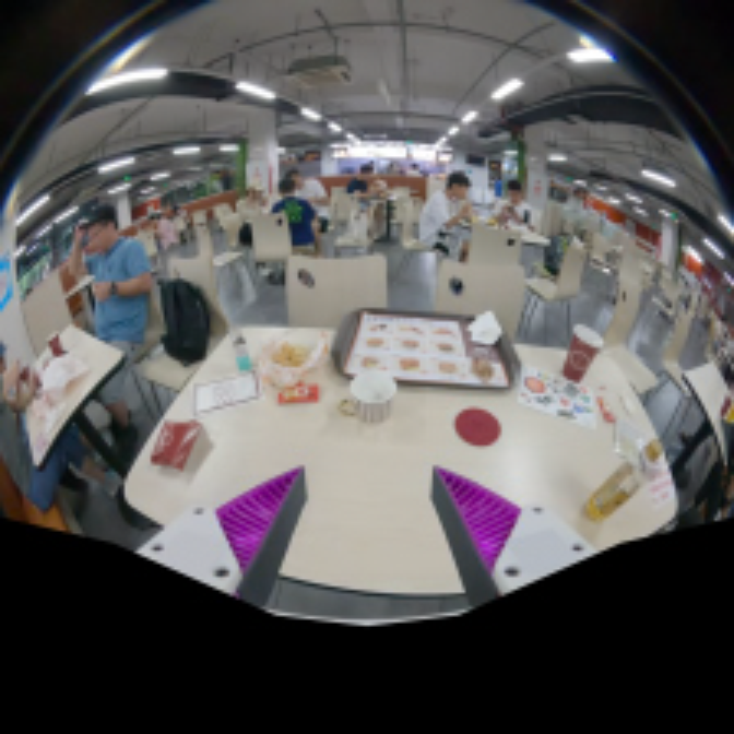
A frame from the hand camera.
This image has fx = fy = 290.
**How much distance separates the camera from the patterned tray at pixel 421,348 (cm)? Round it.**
Approximately 67 cm.

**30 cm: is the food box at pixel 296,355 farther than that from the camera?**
Yes.

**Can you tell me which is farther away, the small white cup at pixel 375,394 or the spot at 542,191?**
The spot at 542,191.

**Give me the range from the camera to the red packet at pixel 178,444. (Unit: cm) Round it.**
Approximately 40 cm.

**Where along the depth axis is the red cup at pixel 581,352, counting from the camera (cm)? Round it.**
Approximately 54 cm.

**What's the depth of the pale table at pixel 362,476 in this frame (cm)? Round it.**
Approximately 42 cm.

